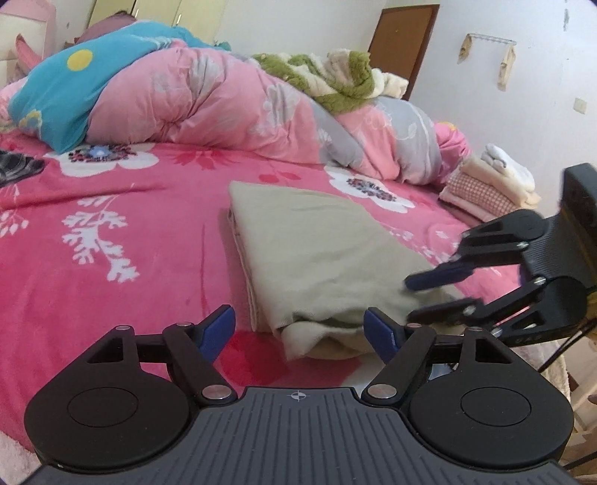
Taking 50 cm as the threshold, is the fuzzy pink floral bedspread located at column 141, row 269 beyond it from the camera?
No
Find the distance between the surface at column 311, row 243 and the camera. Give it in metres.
Approximately 0.245 m
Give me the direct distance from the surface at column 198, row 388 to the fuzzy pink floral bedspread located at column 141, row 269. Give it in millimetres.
Approximately 181 mm
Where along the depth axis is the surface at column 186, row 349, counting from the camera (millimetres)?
Approximately 83 mm
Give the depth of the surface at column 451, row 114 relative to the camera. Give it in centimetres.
Approximately 168.5 cm
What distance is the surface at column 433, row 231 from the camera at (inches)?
Approximately 21.1 in
